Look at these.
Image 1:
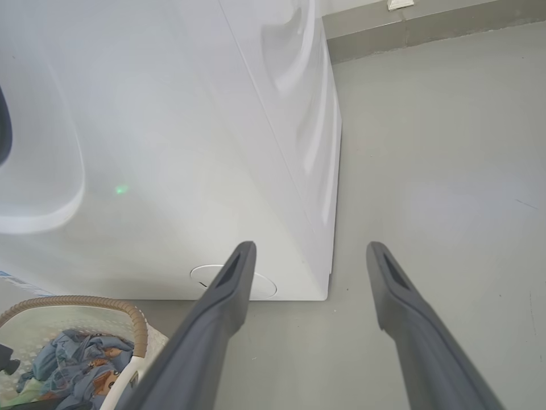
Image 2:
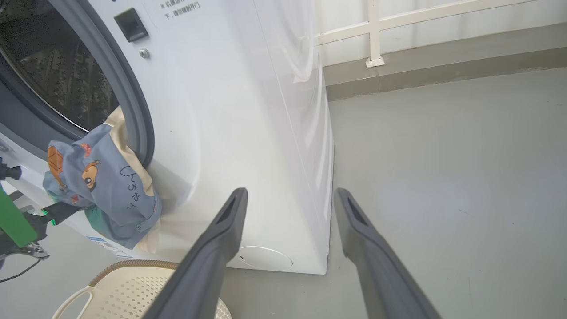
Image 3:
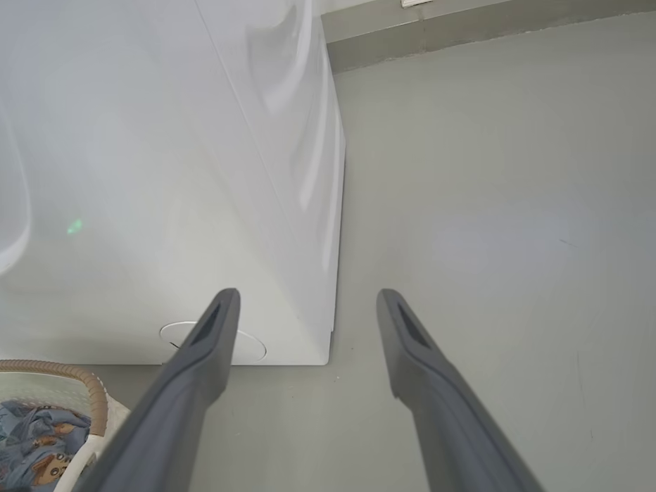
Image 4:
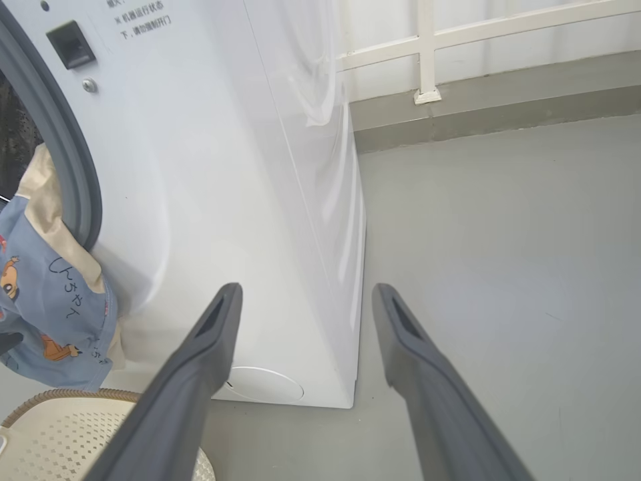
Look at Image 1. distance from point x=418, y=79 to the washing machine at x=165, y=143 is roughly 0.65 metres
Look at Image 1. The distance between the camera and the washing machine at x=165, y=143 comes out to 0.18 metres.
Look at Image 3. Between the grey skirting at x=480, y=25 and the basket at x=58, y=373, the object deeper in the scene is the grey skirting.
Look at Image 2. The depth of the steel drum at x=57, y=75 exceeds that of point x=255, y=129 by 0.25 metres.
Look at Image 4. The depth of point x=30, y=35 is 0.17 metres.
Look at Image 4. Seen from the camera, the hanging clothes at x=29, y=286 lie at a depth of 0.25 metres.
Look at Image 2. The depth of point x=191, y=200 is 0.30 metres.
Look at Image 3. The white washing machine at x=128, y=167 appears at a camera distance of 0.16 metres.
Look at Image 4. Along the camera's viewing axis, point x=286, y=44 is 0.24 metres out.
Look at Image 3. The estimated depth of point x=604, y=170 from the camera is 0.47 metres.
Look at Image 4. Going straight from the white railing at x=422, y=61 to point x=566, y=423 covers 0.83 metres.
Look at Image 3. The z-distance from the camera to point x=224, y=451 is 0.35 metres.
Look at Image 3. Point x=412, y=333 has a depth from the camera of 0.09 metres.
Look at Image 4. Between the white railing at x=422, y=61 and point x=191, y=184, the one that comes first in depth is point x=191, y=184.
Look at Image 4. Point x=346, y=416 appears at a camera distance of 0.42 metres.
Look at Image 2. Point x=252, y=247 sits 0.36 metres from the camera.
